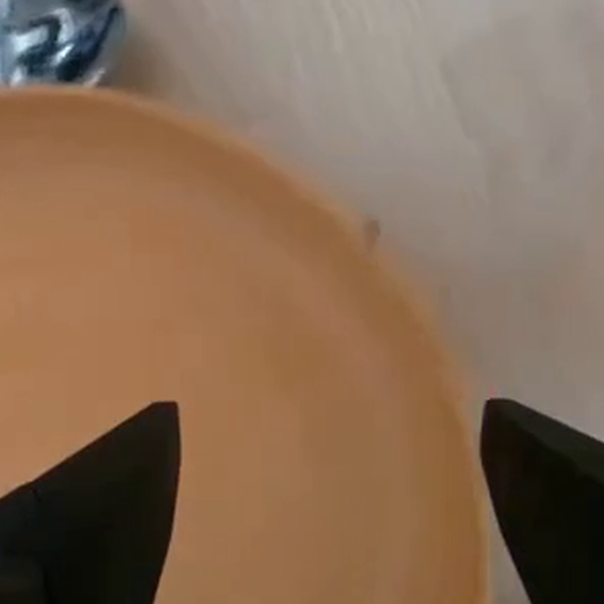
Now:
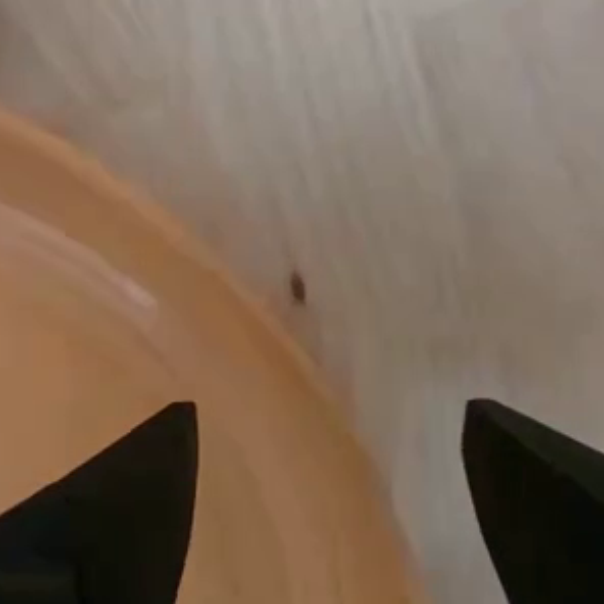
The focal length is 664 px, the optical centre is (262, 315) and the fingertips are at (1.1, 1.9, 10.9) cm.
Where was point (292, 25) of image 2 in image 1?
[357, 58]
